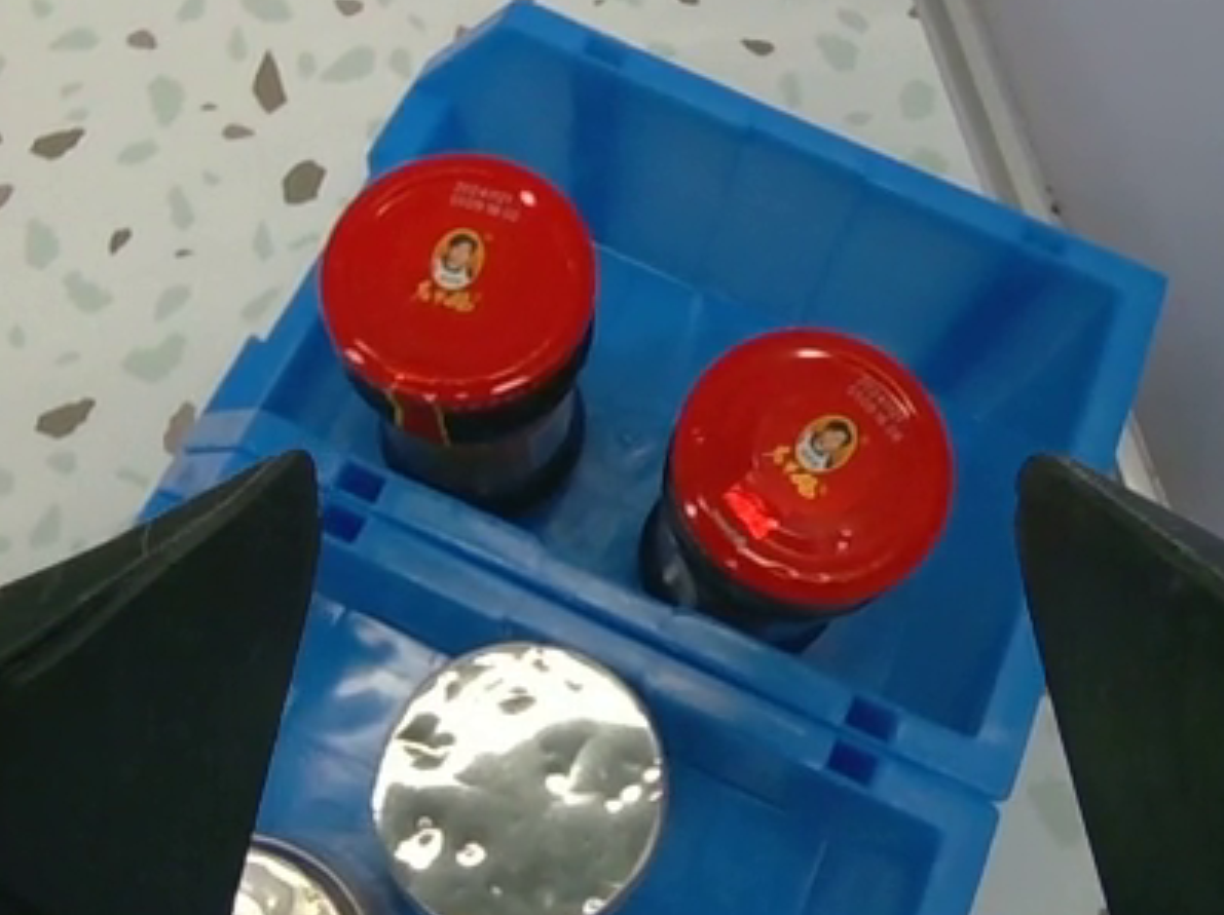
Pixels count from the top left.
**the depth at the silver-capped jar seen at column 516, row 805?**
Close to 9.2 inches.

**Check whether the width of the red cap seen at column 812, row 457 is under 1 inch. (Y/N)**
N.

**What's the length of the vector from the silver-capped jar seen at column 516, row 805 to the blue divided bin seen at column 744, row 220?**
It comes to 8.1 inches.

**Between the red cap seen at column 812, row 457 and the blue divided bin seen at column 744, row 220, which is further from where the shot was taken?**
The blue divided bin sits farther back.

